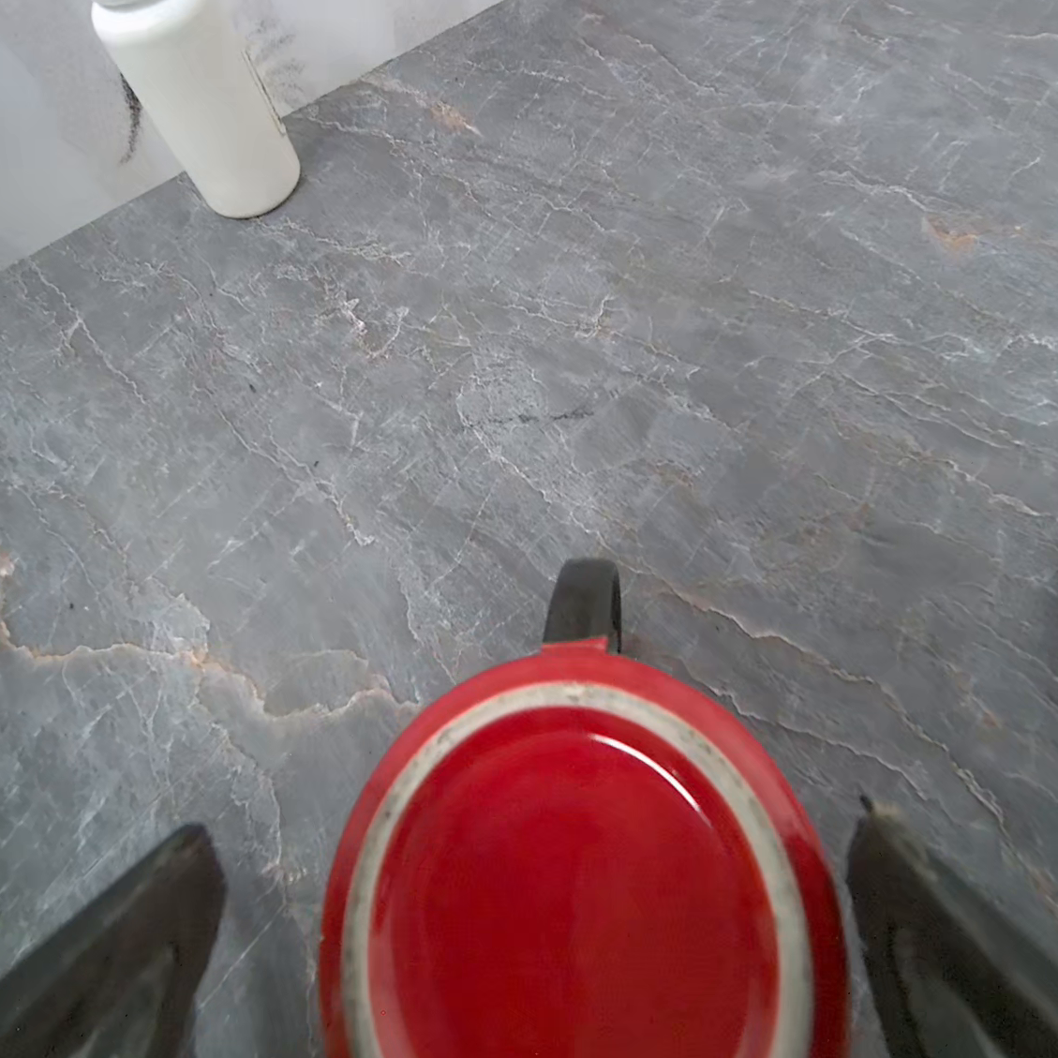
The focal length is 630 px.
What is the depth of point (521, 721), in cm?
10.9
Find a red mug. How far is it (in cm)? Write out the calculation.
Position in the image: (582, 883)
Opposite edges: (347, 820), (809, 820)
Apparent span = 809 − 347 = 462 px
Real span ≈ 7.6 cm
Depth = focal length × real span ÷ apparent span = 630 × 7.6 ÷ 462 = 10.4 cm
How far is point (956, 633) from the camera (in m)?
0.186
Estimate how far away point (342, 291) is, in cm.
28.5
